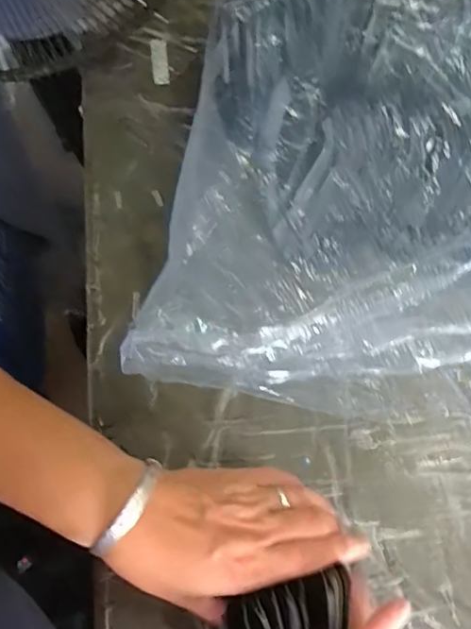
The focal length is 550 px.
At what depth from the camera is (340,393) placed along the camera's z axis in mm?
427

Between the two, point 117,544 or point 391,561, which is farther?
point 391,561

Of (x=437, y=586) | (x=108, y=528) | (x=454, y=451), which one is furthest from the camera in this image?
(x=454, y=451)

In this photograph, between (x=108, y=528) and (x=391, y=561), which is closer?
(x=108, y=528)

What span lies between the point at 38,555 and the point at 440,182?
1.336 ft

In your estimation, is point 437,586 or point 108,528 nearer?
point 108,528

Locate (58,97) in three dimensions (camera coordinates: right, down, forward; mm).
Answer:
(-231, -280, 794)

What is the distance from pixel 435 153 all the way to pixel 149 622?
1.316 feet

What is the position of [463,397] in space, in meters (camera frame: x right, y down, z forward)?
(0.185, 0.069, 0.428)

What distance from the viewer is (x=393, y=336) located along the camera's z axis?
436 mm

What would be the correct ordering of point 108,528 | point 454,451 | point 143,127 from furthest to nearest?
1. point 143,127
2. point 454,451
3. point 108,528

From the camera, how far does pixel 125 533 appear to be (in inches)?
11.26

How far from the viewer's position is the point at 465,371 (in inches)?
17.17

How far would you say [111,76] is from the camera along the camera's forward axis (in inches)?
23.00

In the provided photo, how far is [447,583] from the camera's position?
1.214 ft

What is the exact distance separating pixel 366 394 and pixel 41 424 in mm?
242

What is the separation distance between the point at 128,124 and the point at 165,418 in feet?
0.957

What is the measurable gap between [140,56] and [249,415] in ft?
1.256

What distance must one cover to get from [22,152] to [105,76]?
35.8 cm

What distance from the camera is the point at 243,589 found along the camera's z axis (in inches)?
11.42

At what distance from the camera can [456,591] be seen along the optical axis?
1.204ft

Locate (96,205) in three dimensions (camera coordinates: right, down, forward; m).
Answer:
(-0.120, -0.091, 0.512)

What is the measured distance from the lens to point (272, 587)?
0.964 feet
